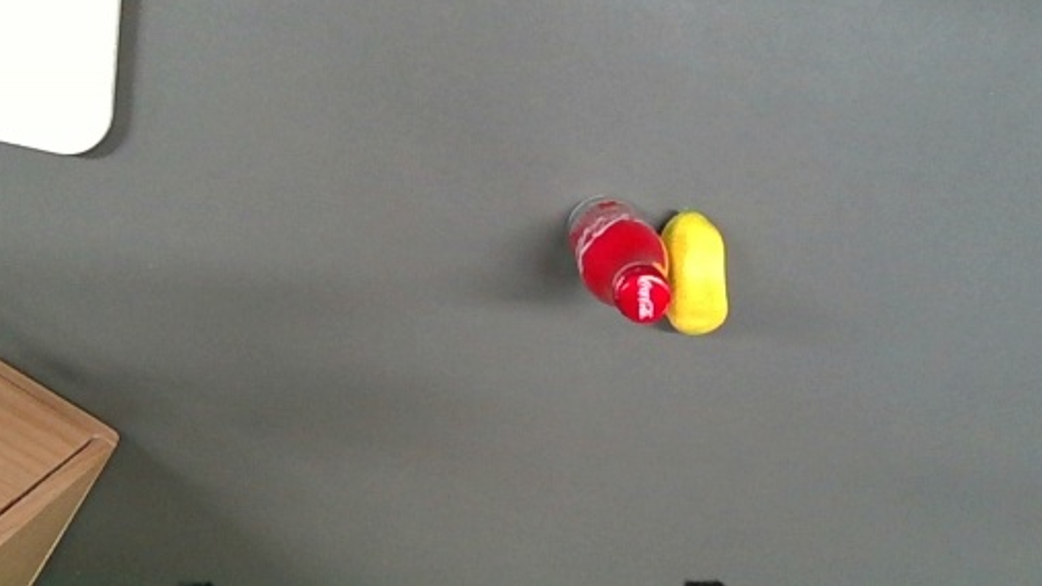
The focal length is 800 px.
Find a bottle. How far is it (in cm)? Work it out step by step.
Pixel: (619, 251)
Edges: (579, 274), (663, 246)
Size in pixels = sqrt((663 - 579)^2 + (274 - 246)^2) = 89 px
Real size: about 4.9 cm
Depth = focal length * real size / size in pixels = 800 * 4.9 / 89 = 44.0 cm
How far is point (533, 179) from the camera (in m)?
0.552
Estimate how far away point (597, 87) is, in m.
0.533
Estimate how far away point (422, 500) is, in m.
0.627
